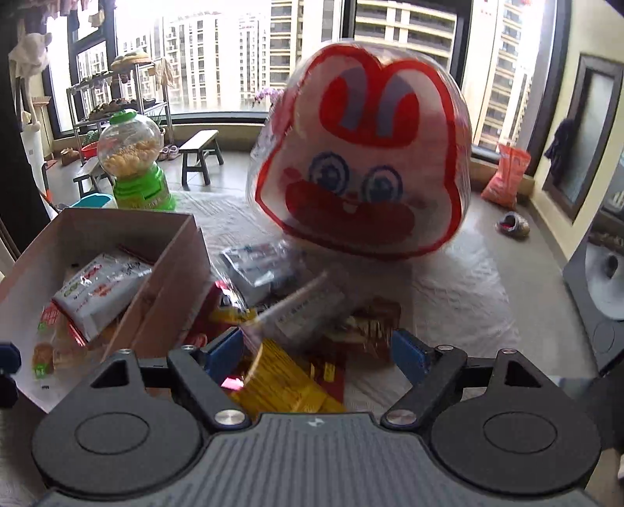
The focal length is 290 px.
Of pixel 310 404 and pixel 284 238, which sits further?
pixel 284 238

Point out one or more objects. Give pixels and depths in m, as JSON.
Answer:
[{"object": "yellow packet", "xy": [277, 382], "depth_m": 0.168}, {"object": "green gumball-style dispenser", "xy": [134, 164], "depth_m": 0.279}, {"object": "wooden bench", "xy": [199, 152], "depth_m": 1.437}, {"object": "cardboard box", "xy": [171, 281], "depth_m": 0.206}, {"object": "pale quilted cover", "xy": [448, 296], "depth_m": 0.267}]

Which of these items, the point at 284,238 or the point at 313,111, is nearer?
the point at 313,111

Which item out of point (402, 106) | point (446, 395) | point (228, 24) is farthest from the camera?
point (228, 24)

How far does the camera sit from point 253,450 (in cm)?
4.6

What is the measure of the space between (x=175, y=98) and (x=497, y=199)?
244.5cm

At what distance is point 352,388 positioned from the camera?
7.87 inches

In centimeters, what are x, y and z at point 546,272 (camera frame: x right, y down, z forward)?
(114.6, 4.5, 111.0)

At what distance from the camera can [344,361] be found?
0.709 feet

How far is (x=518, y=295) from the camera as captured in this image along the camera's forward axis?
1010 mm

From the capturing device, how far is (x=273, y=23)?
1415 mm

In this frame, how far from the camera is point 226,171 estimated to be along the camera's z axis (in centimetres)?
165.2

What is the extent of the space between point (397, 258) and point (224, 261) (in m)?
0.17

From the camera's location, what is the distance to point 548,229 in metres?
1.29

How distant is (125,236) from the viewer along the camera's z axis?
250mm

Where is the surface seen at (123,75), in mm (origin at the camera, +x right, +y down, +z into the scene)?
(-1542, -1503, 1572)

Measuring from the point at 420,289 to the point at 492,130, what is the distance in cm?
193.1

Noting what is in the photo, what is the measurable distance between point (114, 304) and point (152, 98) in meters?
2.21
